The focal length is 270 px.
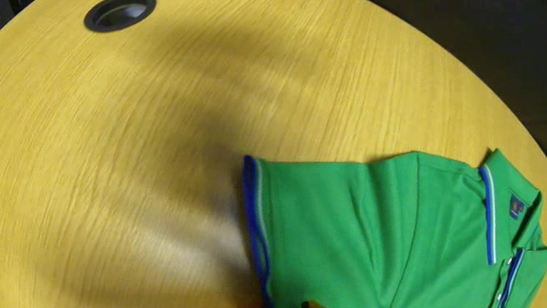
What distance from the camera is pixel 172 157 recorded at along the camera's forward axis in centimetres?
12.8

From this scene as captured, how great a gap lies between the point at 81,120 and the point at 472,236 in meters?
0.287

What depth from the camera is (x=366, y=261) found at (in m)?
0.136

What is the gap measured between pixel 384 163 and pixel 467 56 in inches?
8.45

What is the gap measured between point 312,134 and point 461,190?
13.6 cm

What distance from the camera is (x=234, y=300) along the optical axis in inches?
4.49

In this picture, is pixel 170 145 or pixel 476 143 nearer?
pixel 170 145

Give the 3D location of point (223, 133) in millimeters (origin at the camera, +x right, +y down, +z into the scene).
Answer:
(-26, -13, 139)

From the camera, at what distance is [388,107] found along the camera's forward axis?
0.583ft

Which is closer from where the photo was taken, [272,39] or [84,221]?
[84,221]

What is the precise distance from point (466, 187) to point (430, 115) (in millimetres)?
73

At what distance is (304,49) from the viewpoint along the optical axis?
0.565 ft

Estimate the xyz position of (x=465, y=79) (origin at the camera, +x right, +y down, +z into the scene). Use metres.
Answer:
(0.205, -0.105, 0.230)

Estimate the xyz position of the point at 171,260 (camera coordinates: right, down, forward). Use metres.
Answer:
(-0.050, 0.055, 0.112)

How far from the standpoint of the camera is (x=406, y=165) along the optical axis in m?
0.161

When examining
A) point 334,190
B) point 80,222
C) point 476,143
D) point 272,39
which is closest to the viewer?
point 80,222

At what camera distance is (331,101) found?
164mm

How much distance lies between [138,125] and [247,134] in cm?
5.8

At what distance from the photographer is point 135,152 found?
0.123 m

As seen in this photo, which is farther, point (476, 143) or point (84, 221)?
point (476, 143)

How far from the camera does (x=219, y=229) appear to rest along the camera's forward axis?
12.3 cm

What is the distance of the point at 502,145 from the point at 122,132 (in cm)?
34.6

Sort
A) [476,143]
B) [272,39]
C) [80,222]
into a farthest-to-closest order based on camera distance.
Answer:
[476,143]
[272,39]
[80,222]
